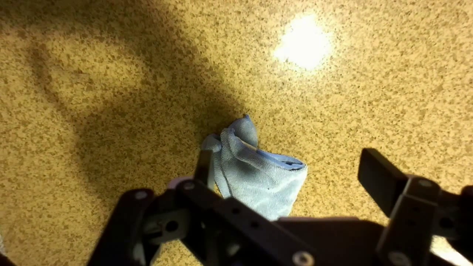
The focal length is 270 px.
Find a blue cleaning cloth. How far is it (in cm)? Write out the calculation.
Position in the image: (262, 181)
Opposite edges: (210, 135), (292, 206)
Size in the image = √((292 − 210)² + (206 − 135)²) = 108 px
Real size ≈ 16.8 cm
Distance = focal length × real size ÷ size in the image = 270 × 16.8 ÷ 108 = 42.0 cm
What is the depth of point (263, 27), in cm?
40.1
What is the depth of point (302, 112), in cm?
42.6
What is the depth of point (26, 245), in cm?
48.9
